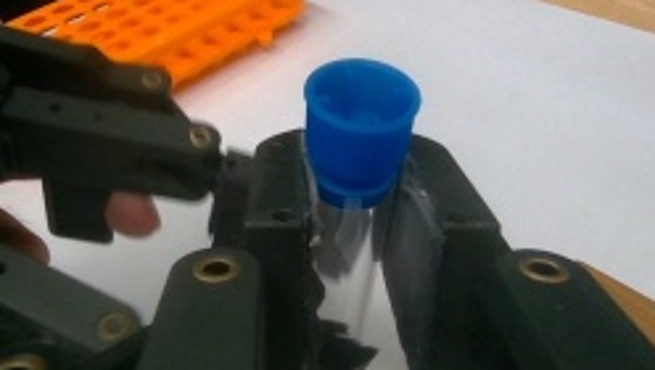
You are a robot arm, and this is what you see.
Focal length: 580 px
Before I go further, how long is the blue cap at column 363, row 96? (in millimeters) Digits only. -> 20
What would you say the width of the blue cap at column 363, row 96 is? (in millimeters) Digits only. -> 13
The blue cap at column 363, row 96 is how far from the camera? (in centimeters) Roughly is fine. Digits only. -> 7
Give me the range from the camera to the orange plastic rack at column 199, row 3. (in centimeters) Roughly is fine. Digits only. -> 41
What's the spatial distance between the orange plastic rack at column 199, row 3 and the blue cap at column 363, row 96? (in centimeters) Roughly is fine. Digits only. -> 36
